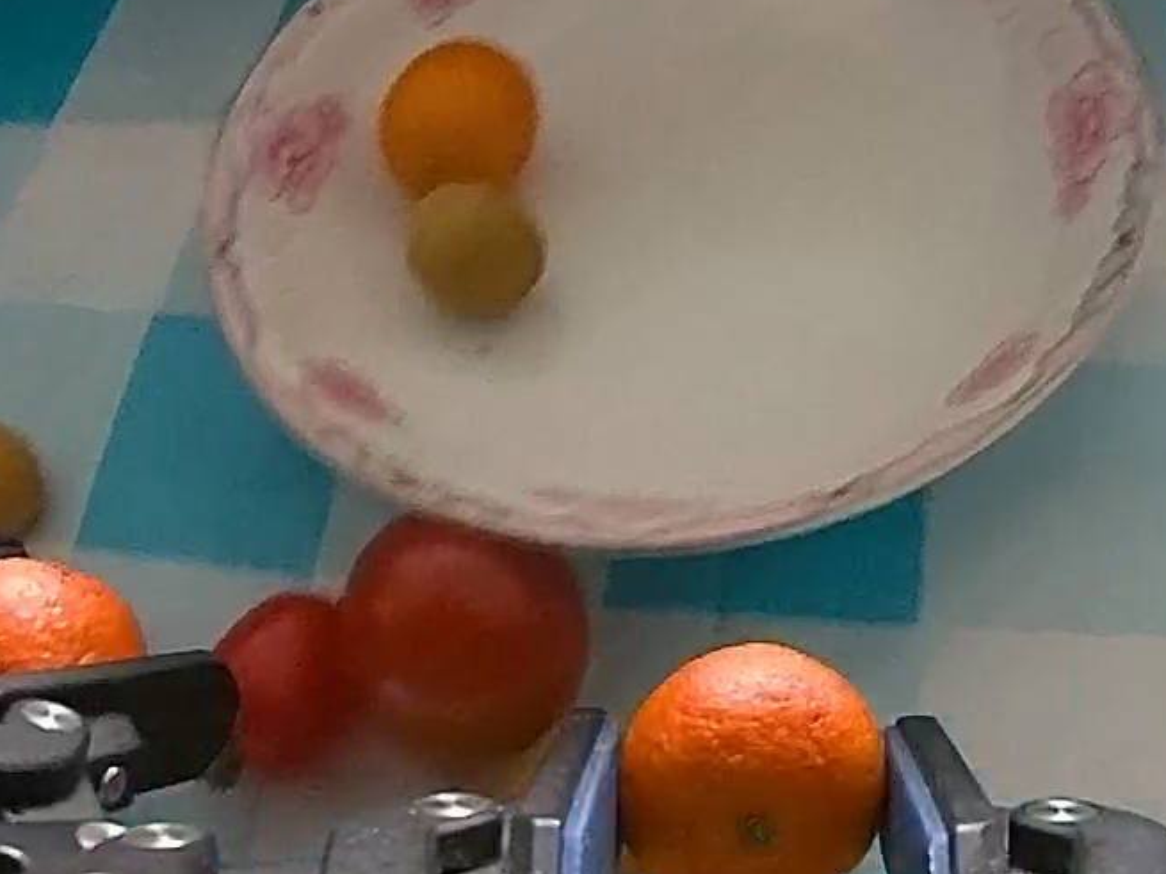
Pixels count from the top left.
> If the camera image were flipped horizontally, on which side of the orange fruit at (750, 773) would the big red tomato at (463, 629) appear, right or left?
Right.
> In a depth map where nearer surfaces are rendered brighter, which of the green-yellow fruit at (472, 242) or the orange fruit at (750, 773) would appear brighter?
The orange fruit.
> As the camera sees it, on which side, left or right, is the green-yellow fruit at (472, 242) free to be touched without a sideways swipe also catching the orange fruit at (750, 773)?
Left.
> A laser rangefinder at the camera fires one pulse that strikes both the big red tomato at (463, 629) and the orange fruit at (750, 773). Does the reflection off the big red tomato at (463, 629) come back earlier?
No.
